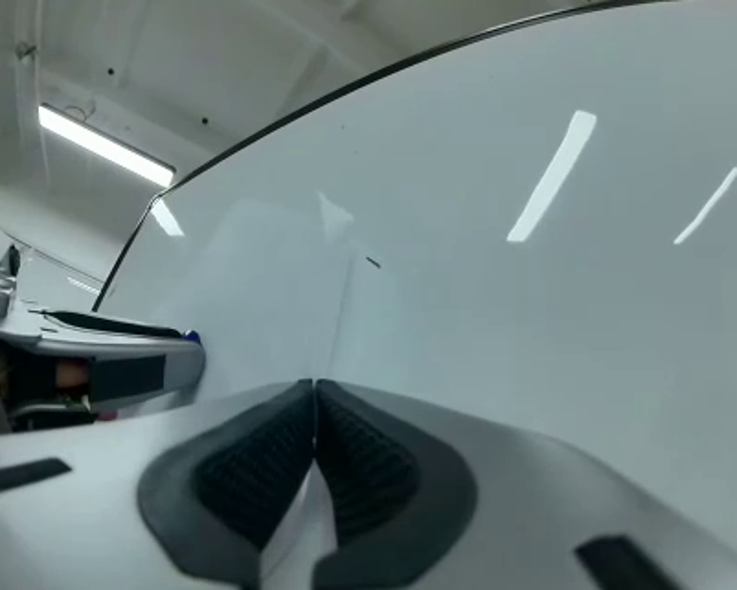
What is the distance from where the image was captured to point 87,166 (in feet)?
6.087

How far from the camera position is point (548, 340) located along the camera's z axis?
0.099 meters

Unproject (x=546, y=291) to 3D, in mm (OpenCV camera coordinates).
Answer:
(72, 1, 107)

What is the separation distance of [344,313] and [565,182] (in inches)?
5.09

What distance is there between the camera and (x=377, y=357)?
0.124 metres

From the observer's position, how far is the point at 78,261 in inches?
74.24

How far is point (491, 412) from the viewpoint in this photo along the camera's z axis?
9.7 centimetres

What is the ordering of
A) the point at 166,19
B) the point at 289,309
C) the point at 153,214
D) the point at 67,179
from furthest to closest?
the point at 67,179 > the point at 166,19 > the point at 153,214 > the point at 289,309

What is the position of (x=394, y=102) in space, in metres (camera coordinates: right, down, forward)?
(0.031, -0.177, 0.222)

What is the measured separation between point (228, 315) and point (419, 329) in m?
0.126

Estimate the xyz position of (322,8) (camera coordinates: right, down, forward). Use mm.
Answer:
(-248, -2186, 1433)

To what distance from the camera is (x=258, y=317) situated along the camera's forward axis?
16.3cm

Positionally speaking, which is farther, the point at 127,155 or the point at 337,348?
the point at 127,155

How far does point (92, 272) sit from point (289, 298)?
324.9 centimetres

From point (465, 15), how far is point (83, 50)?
11.506ft

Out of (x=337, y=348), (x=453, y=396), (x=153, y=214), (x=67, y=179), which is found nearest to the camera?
(x=453, y=396)

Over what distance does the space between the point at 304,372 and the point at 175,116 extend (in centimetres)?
311.0

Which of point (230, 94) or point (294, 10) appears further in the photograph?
point (230, 94)

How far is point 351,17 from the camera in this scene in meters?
1.544

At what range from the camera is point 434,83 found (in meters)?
0.212

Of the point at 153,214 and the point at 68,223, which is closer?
the point at 153,214

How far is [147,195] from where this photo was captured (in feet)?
7.874

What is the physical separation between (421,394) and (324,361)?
50mm
